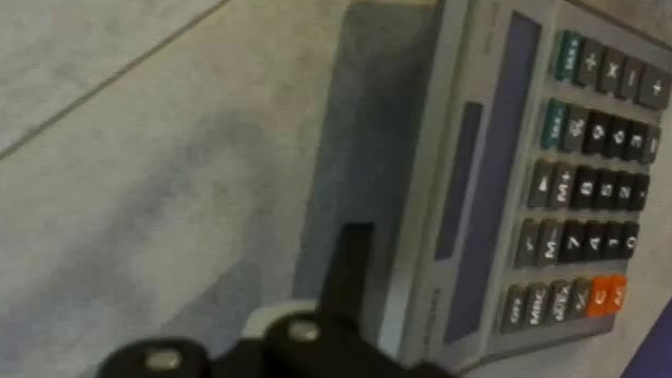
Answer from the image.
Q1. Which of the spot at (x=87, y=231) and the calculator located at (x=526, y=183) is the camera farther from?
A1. the calculator located at (x=526, y=183)

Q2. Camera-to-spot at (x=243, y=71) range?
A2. 16.1 centimeters

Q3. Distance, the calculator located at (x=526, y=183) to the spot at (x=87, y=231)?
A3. 11.4 centimeters

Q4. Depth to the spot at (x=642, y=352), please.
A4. 33.5 centimeters

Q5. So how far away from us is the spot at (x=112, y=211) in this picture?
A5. 15.1 centimeters

